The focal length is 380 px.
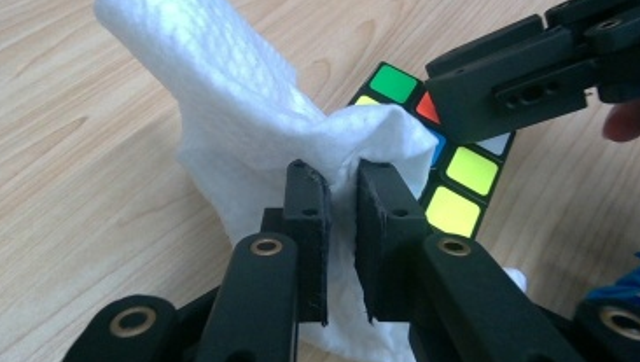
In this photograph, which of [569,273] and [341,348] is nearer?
[341,348]

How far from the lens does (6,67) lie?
7.38 inches

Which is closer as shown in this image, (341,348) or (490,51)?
(341,348)

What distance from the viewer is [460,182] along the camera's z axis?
12.3 centimetres

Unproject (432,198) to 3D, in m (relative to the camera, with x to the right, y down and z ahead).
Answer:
(0.035, 0.005, 0.120)

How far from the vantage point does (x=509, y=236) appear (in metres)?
0.180

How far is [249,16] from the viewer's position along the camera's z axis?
0.230 meters

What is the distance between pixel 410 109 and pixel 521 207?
0.311 ft

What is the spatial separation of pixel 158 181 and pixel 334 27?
143mm

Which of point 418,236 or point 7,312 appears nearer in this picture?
point 418,236

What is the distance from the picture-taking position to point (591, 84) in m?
0.104

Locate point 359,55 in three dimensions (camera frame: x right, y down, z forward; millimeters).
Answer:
(23, -75, 226)

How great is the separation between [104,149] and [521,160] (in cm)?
20.9

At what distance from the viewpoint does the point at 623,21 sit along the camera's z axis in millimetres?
95

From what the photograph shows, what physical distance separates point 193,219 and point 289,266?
11.2 cm

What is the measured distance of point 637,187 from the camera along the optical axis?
0.206 m

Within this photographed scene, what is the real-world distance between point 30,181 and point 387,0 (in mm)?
231

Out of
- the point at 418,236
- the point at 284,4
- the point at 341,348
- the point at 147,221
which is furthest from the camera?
the point at 284,4

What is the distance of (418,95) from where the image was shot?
0.138 meters

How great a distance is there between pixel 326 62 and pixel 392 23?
0.059 m

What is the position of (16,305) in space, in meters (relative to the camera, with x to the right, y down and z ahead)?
(-0.114, 0.047, 0.136)

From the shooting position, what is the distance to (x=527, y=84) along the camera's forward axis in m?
0.107

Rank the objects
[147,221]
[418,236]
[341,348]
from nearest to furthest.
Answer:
[418,236], [341,348], [147,221]
